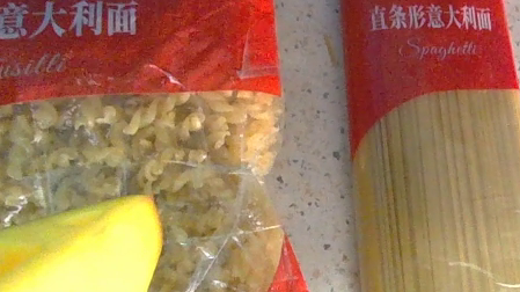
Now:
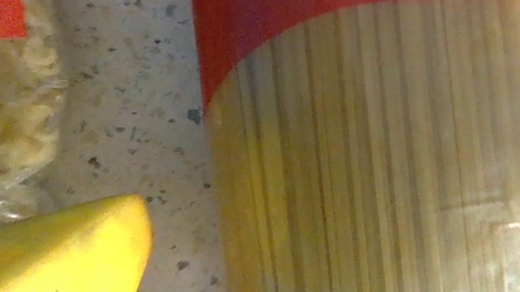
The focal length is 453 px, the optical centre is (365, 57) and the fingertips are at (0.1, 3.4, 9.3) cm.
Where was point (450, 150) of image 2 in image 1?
[485, 167]
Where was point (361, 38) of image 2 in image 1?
[441, 108]
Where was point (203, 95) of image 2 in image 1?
[351, 140]
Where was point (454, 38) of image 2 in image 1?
[483, 110]
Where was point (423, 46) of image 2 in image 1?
[469, 113]
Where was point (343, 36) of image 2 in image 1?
[432, 106]
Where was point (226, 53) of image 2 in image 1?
[372, 115]
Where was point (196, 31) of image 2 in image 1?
[351, 104]
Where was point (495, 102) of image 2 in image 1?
[504, 143]
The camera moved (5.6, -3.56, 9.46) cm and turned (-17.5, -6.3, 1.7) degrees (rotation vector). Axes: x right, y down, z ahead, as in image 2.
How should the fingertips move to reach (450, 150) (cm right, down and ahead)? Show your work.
Match in image 1: (485, 167)
Lens distortion: small
Corrected for the turn = (485, 167) rotated by (17.5, 6.3, -1.7) degrees = (538, 23)
Parallax in y = 23 - 150 = -127 px
Pixels from centre = 23 - 57 = -34 px
Depth = (focal length * move down - pixels from centre * move ahead) / parallax = (453 * (-3.56) - (-34) * 9.46) / (-127) = (-1612.68 - (-321.64)) / (-127) = -1291.04 / (-127) = 10.2 cm
Right of the camera = (x - centre x) * depth / focal length = (450 - 365) * 10.2 / 453 = 1.9 cm
Down from the camera = (y - centre y) * depth / focal length = (150 - 57) * 10.2 / 453 = 2.1 cm
Offset = (right, down, depth) - fingertips = (1.9, 2.1, 10.2) - (0.1, 3.4, 9.3) = (1.8, -1.3, 0.9) cm
Is that point where the fingertips would close? maybe
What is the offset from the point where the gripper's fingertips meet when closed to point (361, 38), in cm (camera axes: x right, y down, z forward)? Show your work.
Match in image 1: (441, 108)
Lens distortion: small
Corrected for the turn = (441, 108) rotated by (17.5, 6.3, -1.7) degrees = (495, -35)
Parallax in x = 495 - 361 = 134 px
Pixels from centre = 495 - 365 = 130 px
Depth = (focal length * move right - pixels from centre * move ahead) / parallax = (453 * 5.6 - 130 * 9.46) / 134 = (2536.8 - 1229.8) / 134 = 1307 / 134 = 9.8 cm
Right of the camera = (x - centre x) * depth / focal length = (361 - 365) * 9.8 / 453 = -0.1 cm
Down from the camera = (y - centre y) * depth / focal length = (38 - 57) * 9.8 / 453 = -0.4 cm
Offset = (right, down, depth) - fingertips = (-0.1, -0.4, 9.8) - (0.1, 3.4, 9.3) = (-0.2, -3.8, 0.5) cm
Is that point where the fingertips would close? no
